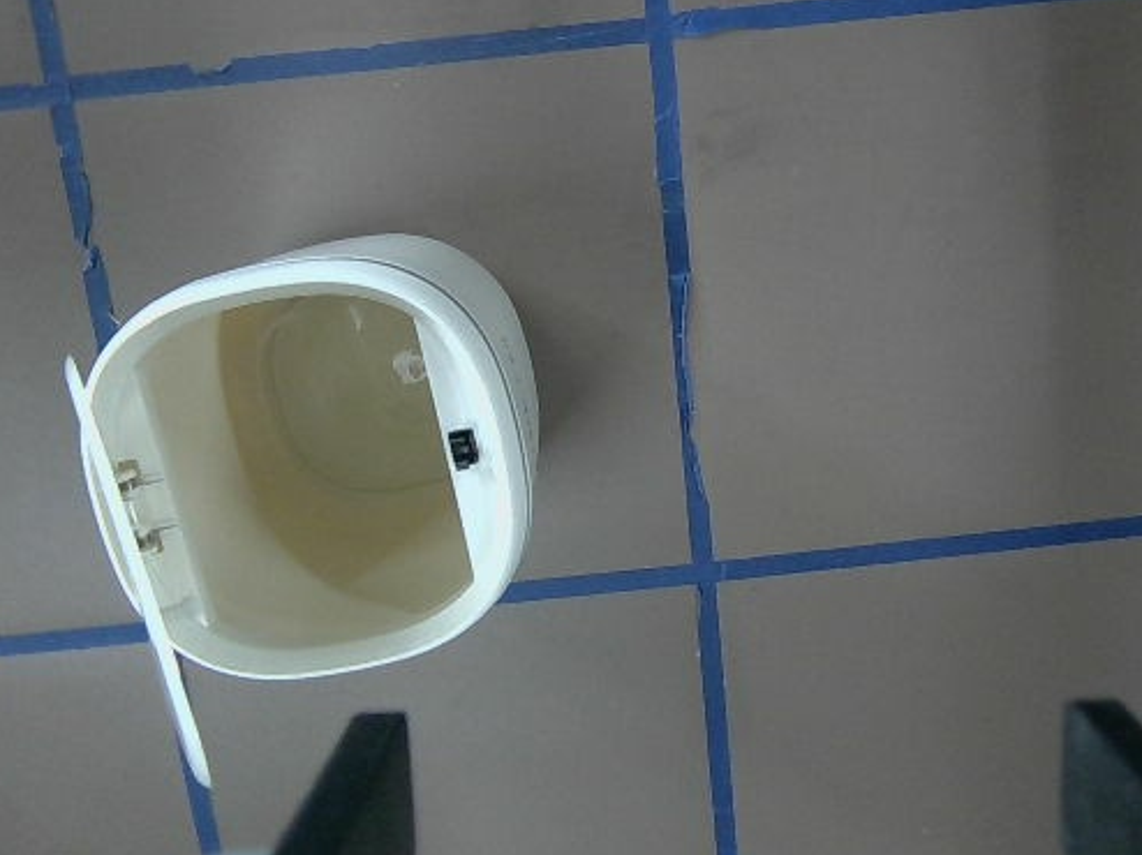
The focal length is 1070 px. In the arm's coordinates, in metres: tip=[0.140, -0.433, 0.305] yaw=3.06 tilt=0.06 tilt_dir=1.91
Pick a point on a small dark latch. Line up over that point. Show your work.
Small dark latch: at (463, 449)
Where the gripper would land: (662, 371)
Offset right in the image ~ -0.066 m
Offset up in the image ~ 0.002 m
Image right, in the arm's axes = (cos(yaw), sin(yaw)) = (cos(3.06), sin(3.06)) = (-0.997, 0.082)
Image up, in the arm's axes = (-sin(yaw), cos(yaw)) = (-0.082, -0.997)
Move = offset right * image right + offset up * image up = -0.066 * (-0.997, 0.082) + 0.002 * (-0.082, -0.997) = (0.066, -0.007) m
Target = tip + move = (0.140, -0.433) + (0.066, -0.007) = (0.206, -0.440) m
Distance to move = sqrt(0.066**2 + (-0.007)**2) = 0.066 m
Lined up before moving (within 0.02 m)? 0.066 >= 0.02, so no
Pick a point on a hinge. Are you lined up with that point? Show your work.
Hinge: at (130, 491)
Where the gripper would land: (662, 371)
Offset right in the image ~ -0.166 m
Offset up in the image ~ -0.008 m
Image right, in the arm's axes = (cos(yaw), sin(yaw)) = (cos(3.06), sin(3.06)) = (-0.997, 0.082)
Image up, in the arm's axes = (-sin(yaw), cos(yaw)) = (-0.082, -0.997)
Move = offset right * image right + offset up * image up = -0.166 * (-0.997, 0.082) + (-0.008) * (-0.082, -0.997) = (0.166, -0.006) m
Target = tip + move = (0.140, -0.433) + (0.166, -0.006) = (0.306, -0.439) m
Distance to move = sqrt(0.166**2 + (-0.006)**2) = 0.166 m
Lined up (within 0.02 m)? 0.166 >= 0.02, so no
